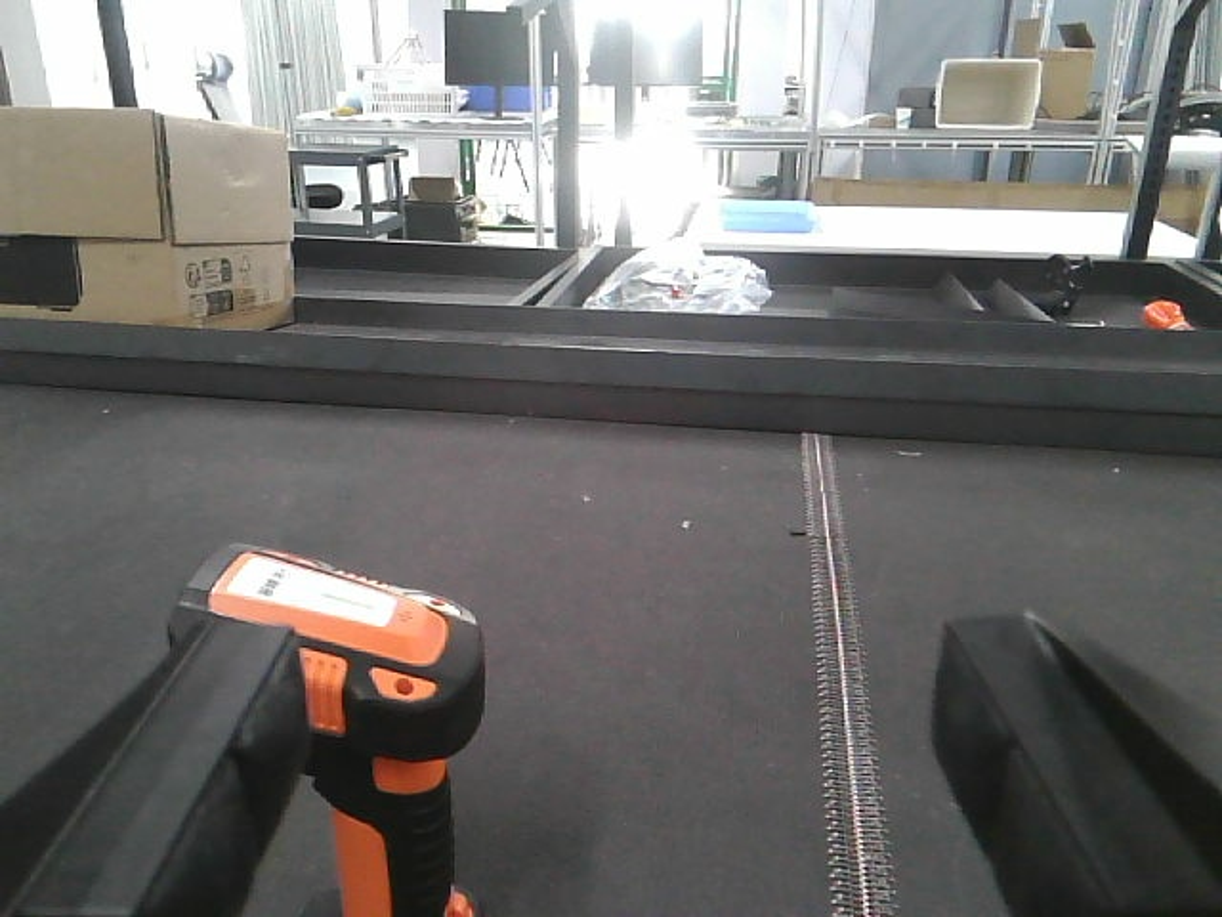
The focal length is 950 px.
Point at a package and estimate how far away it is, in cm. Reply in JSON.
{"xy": [142, 218], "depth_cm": 100.2}
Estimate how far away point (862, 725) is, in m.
0.536
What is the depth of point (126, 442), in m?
0.917
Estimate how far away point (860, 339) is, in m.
1.149
